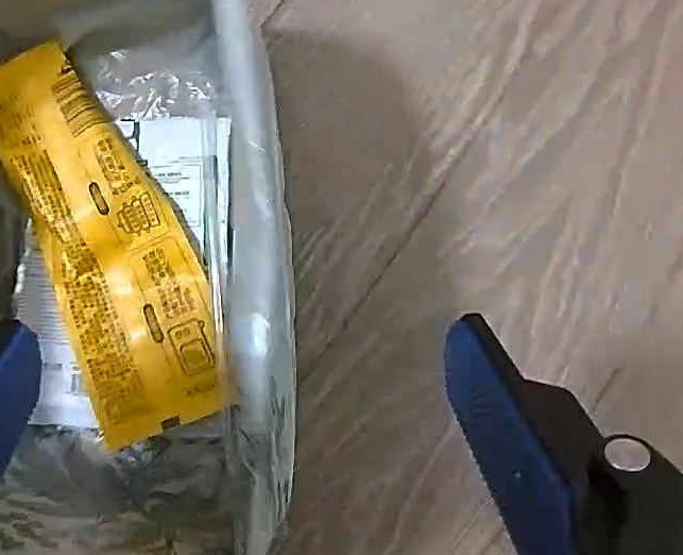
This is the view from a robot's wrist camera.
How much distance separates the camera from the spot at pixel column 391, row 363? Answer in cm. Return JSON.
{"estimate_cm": 38.2}

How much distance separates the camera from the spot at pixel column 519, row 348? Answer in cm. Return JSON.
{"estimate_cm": 37.9}

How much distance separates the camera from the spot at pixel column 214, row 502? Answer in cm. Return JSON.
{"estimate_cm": 32.9}

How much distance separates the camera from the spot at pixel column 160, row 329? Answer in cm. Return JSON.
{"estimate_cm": 33.9}

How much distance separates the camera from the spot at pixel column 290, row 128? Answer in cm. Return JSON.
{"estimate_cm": 39.4}

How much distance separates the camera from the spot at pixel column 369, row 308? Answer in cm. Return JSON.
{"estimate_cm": 38.5}

